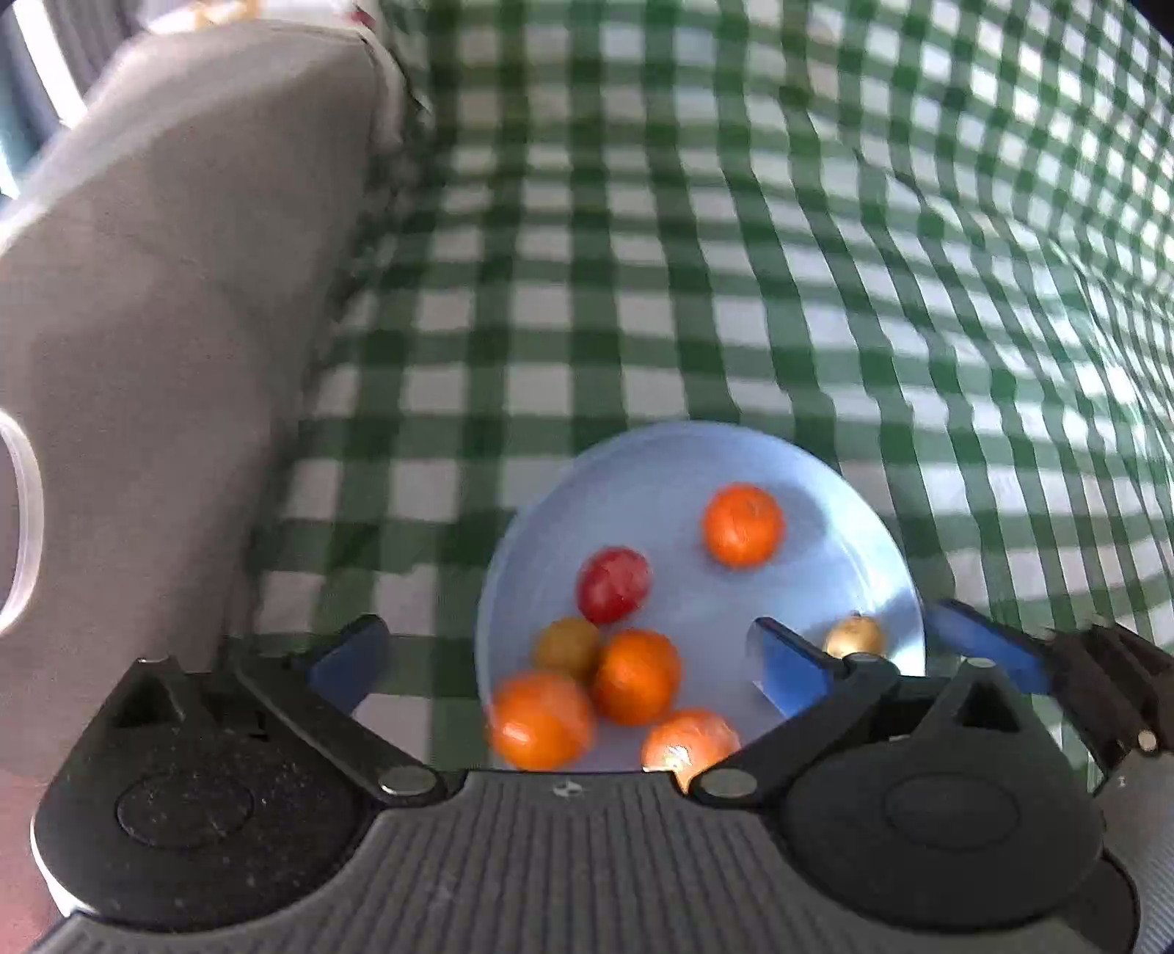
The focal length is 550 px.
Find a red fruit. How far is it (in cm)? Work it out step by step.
Position in the image: (613, 583)
Opposite edges: (613, 547), (613, 623)
Size in pixels = 623 - 547 = 76 px
True size: about 3.0 cm
Depth = focal length * true size / size in pixels = 550 * 3.0 / 76 = 21.7 cm
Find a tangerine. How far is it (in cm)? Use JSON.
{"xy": [742, 525], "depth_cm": 22.6}
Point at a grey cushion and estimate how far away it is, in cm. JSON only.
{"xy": [169, 308], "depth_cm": 15.5}
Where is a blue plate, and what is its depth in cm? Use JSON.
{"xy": [861, 511], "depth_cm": 23.5}
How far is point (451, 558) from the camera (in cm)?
23.7
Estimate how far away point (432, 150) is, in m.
0.371
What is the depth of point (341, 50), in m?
0.215
